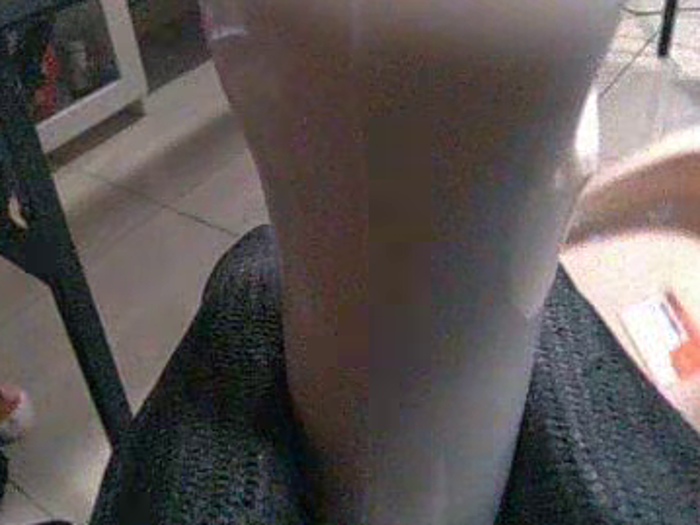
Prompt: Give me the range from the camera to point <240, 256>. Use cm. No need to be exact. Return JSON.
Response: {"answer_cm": 8}

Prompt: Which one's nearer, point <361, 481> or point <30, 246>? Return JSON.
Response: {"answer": "point <361, 481>"}

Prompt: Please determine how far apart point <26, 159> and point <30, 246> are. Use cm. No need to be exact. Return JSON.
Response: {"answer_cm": 10}

